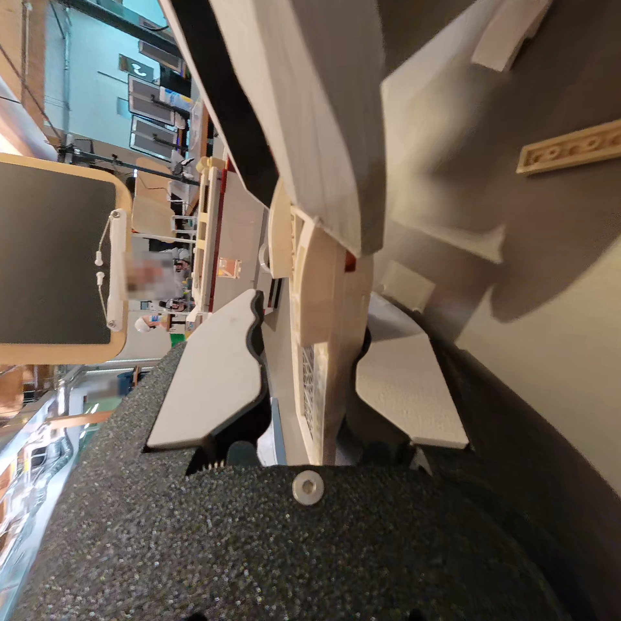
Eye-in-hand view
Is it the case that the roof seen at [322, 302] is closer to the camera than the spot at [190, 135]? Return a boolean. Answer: true
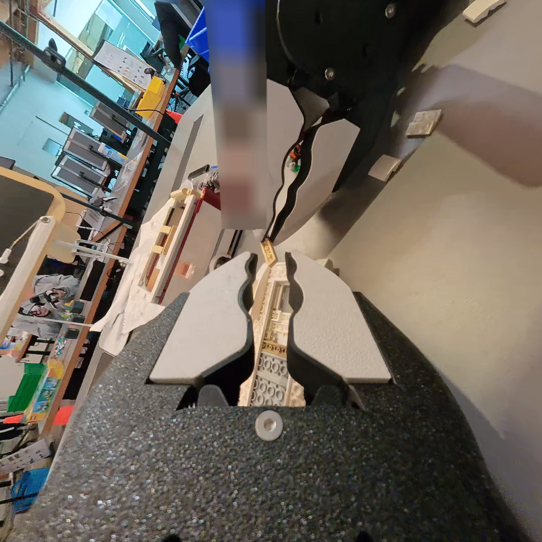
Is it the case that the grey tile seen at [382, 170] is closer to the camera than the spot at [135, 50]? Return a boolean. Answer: true
